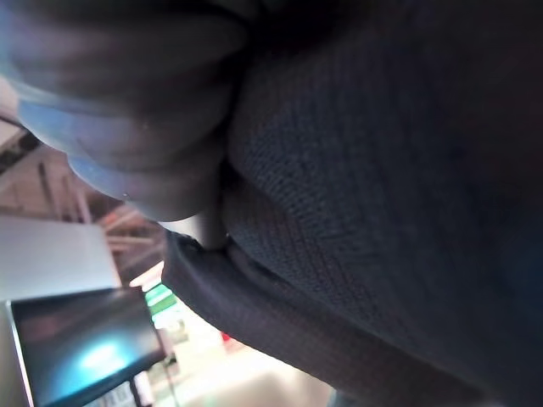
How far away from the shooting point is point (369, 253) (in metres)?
0.07

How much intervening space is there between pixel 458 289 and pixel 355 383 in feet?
0.13

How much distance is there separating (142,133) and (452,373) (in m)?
0.10

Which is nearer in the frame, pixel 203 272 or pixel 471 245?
pixel 471 245

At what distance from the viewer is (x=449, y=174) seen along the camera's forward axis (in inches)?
2.04

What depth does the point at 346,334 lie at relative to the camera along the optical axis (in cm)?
8.1

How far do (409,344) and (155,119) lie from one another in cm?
8.4

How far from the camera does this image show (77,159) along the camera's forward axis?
7.3 centimetres

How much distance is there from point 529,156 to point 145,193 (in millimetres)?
86

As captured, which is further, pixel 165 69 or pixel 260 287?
pixel 260 287

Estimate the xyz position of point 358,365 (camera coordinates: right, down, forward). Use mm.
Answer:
(29, 43, 79)

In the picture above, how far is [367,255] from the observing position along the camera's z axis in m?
0.07

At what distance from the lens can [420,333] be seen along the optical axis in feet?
0.23

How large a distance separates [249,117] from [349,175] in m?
0.03

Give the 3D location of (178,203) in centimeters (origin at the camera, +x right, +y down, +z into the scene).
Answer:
(-2.2, -0.4, 7.2)

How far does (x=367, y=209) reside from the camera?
66 millimetres

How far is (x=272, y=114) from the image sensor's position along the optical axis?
6.0 cm

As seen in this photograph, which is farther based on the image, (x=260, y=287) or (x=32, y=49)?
(x=260, y=287)

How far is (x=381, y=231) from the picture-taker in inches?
2.60

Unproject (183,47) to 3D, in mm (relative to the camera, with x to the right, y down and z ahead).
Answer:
(-15, -34, 54)

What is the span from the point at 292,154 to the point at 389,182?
0.074ft
